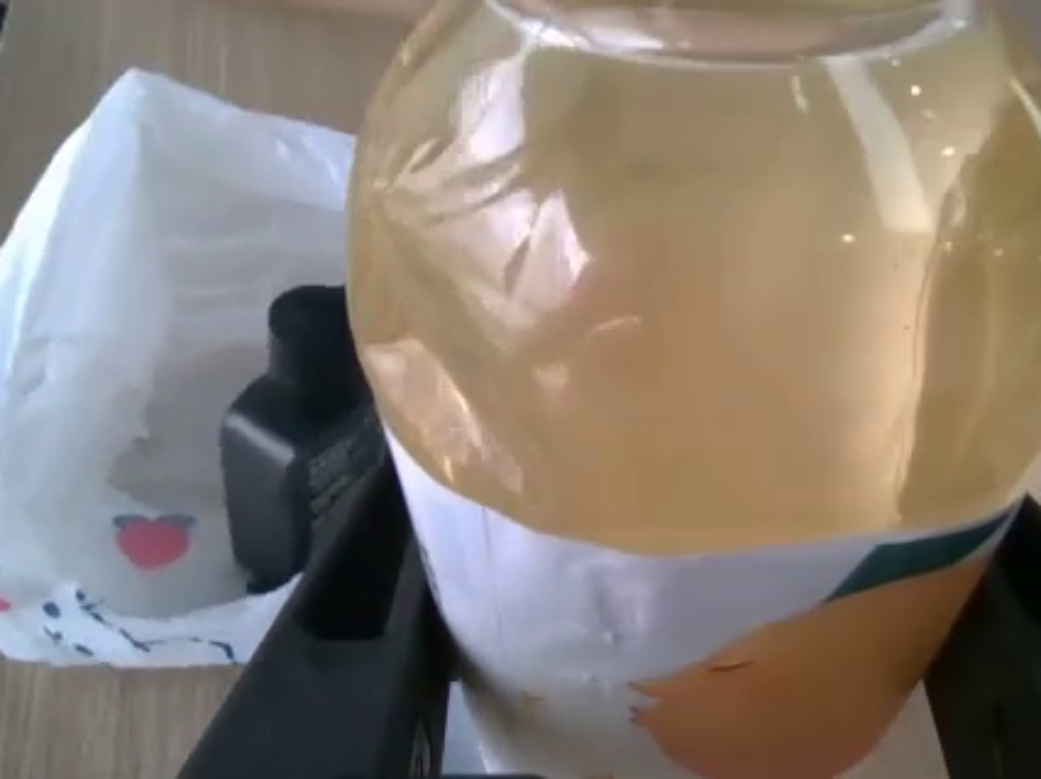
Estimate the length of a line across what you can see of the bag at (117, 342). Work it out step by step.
Real size ≈ 23.0 cm
Endpoints: (61, 661), (165, 80)
Size in the image = √((165 - 61)² + (661 - 80)²) = 590 px
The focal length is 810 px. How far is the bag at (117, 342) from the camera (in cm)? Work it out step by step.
Distance = focal length × real size / size in the image = 810 × 23.0 / 590 = 31.6 cm
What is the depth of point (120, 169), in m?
0.32
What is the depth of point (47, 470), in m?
0.28
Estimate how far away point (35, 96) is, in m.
0.48
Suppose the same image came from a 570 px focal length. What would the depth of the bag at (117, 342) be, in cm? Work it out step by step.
Distance = focal length × real size / size in the image = 570 × 23.0 / 590 = 22.2 cm
